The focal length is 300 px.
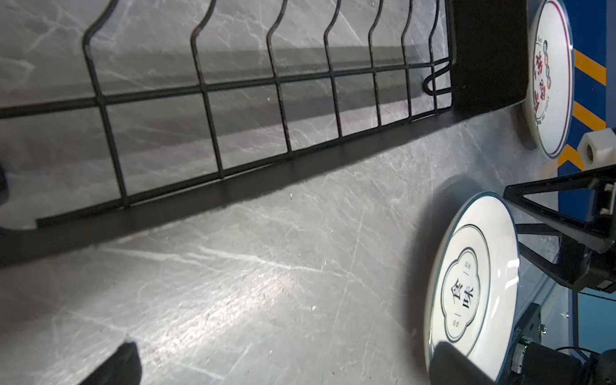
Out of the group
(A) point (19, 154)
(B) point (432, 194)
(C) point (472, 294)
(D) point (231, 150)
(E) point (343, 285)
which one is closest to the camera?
(A) point (19, 154)

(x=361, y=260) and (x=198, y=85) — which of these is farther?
(x=361, y=260)

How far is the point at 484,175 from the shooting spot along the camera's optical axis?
1.147 feet

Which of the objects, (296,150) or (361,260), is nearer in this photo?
(296,150)

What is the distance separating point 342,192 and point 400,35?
0.125m

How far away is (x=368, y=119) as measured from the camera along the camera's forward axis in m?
0.213

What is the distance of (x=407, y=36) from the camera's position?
23.8 cm

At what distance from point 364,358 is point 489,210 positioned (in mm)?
198

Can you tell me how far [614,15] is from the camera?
0.501m

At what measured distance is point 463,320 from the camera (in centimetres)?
32.7

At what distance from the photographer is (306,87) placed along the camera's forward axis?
0.574ft

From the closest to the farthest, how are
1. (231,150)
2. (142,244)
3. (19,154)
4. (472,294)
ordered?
(19,154) → (142,244) → (231,150) → (472,294)

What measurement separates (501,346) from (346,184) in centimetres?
32.5

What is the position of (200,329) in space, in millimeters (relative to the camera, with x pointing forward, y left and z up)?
(143, 53, -63)

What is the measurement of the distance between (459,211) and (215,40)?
0.249m

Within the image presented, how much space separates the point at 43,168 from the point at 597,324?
0.874 m

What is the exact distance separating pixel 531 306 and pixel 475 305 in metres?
0.215

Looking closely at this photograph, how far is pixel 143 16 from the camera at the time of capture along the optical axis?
11.9 cm

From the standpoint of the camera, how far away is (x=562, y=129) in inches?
18.90

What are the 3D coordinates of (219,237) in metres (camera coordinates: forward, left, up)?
(0.146, 0.045, -0.021)

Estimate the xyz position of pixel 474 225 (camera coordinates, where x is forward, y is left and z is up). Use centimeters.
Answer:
(31.6, -16.8, -3.2)

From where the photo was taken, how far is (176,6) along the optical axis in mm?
126
